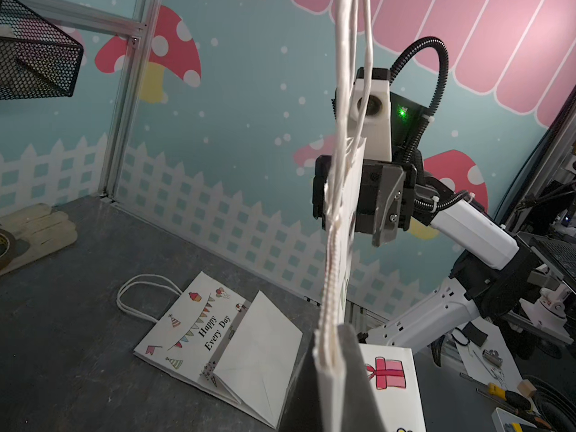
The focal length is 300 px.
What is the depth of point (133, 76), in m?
0.784
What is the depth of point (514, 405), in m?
0.757
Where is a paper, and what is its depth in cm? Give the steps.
Position in the image: (256, 364)
Endpoints: (242, 402), (289, 321)
Span in the image = √((289 − 242)² + (402 − 321)²) = 94 px
Real span ≈ 18.9 cm
Distance from the camera = focal length × real span ÷ span in the image = 300 × 18.9 ÷ 94 = 60.3 cm
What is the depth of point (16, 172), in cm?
62.5
